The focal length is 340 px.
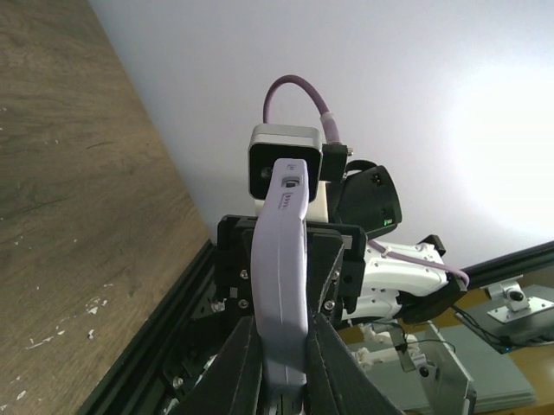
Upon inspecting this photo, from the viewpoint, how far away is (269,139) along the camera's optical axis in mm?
189

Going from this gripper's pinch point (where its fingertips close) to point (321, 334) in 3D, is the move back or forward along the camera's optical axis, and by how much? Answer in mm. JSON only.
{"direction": "back", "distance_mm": 19}

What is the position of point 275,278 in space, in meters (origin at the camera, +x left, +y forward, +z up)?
(0.001, 0.077, -0.015)

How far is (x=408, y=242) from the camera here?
0.772 m

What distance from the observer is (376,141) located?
28.18 inches

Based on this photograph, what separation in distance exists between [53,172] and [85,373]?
0.785 feet

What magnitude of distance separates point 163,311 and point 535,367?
3.658m

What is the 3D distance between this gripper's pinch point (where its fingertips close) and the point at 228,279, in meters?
0.151

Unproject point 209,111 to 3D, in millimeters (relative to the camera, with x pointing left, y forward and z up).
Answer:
(156, 740, 218)

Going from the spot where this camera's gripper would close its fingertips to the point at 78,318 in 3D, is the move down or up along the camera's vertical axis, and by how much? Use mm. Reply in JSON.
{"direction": "down", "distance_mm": 85}

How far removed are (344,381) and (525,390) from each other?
374.9 centimetres

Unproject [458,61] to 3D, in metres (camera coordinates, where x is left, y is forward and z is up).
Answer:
(-0.341, 0.644, 0.286)

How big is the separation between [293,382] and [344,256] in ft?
0.550

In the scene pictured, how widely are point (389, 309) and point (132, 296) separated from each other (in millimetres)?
370

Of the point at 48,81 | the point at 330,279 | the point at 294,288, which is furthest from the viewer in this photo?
the point at 48,81

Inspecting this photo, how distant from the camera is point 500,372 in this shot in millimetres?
2981

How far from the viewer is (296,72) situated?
700 millimetres

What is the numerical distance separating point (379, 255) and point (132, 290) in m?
0.335

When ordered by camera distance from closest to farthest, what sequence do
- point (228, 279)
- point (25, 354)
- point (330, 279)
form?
point (330, 279) → point (228, 279) → point (25, 354)

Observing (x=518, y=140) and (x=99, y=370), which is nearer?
(x=99, y=370)

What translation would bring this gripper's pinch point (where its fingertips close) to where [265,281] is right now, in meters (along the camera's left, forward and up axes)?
(0.004, -0.018, 0.019)

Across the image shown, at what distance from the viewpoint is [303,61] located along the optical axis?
0.692m

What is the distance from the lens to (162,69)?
723mm

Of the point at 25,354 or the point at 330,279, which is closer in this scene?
the point at 330,279

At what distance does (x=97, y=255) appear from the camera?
0.431 metres

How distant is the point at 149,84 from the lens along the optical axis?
2.407 feet

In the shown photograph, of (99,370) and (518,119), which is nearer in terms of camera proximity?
(99,370)
